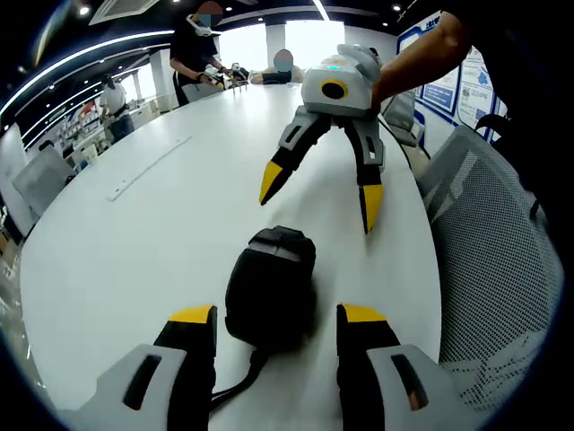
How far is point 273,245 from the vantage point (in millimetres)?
111

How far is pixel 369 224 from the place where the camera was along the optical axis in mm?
186

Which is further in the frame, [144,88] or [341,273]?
[144,88]

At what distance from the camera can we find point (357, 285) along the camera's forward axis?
0.591ft

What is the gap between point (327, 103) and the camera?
16.8cm

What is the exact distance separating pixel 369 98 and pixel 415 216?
0.195 m

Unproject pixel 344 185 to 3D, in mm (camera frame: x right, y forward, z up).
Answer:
(101, 295, 54)

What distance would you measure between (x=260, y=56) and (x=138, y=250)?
622.4cm

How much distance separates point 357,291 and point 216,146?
1.376 ft

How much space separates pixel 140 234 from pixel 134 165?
317 mm

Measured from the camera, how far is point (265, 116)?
0.586 metres

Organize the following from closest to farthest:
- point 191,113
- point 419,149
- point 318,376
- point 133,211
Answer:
point 318,376, point 133,211, point 191,113, point 419,149

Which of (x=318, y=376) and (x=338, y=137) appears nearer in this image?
(x=318, y=376)

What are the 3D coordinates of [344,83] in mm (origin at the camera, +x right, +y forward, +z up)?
(58, 136, 126)

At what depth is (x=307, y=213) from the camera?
0.252m

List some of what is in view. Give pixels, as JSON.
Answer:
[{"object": "grey mesh chair", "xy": [502, 233]}, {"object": "black cord", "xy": [240, 385]}]

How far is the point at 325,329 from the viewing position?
0.149 metres

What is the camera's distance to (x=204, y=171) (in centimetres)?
33.4
